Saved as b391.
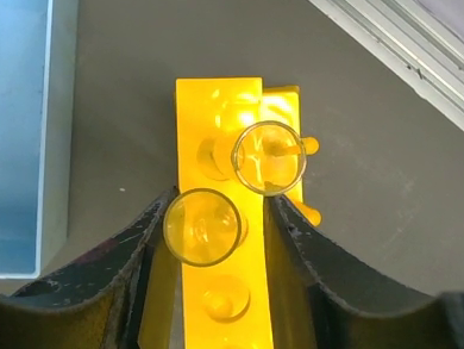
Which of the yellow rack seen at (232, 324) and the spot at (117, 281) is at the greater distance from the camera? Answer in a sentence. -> When the yellow rack seen at (232, 324) and the spot at (117, 281) are compared by camera distance, the farther is the yellow rack seen at (232, 324).
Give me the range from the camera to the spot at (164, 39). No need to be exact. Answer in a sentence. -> The range from the camera to the spot at (164, 39) is 0.29 m.
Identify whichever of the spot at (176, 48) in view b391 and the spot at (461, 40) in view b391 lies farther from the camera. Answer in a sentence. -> Of the spot at (176, 48) in view b391 and the spot at (461, 40) in view b391, the one with the larger depth is the spot at (461, 40) in view b391.
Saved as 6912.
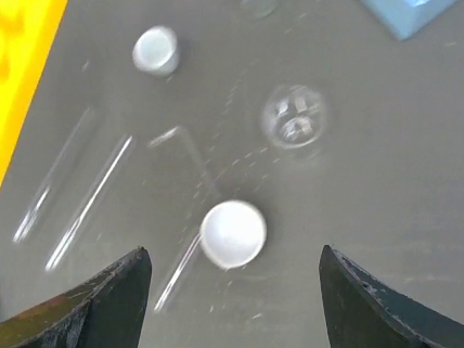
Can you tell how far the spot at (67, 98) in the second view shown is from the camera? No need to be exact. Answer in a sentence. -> The distance from the camera to the spot at (67, 98) in the second view shown is 0.53 m.
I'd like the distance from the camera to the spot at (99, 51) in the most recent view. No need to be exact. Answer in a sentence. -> The camera's distance to the spot at (99, 51) in the most recent view comes out to 0.53 m.
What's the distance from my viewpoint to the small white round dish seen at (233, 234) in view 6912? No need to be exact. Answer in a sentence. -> In camera coordinates, the small white round dish seen at (233, 234) in view 6912 has a depth of 0.43 m.
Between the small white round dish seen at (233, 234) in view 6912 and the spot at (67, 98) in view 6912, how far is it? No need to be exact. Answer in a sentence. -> distance from the spot at (67, 98) in view 6912 to the small white round dish seen at (233, 234) in view 6912 is roughly 0.27 m
